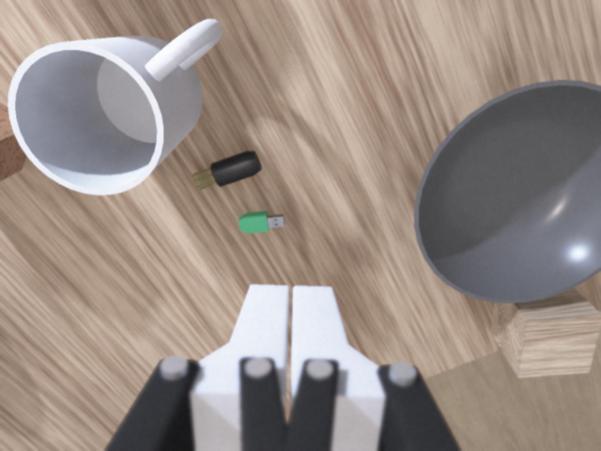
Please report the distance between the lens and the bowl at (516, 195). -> about 31.8 cm
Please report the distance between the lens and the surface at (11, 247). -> about 33.8 cm
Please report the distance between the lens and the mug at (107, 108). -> about 29.0 cm
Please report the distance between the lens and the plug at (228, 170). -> about 29.8 cm
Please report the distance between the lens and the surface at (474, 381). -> about 161.1 cm
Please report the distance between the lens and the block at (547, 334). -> about 31.2 cm
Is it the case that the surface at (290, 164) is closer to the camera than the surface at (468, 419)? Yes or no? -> yes
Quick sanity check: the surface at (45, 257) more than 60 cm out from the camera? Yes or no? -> no
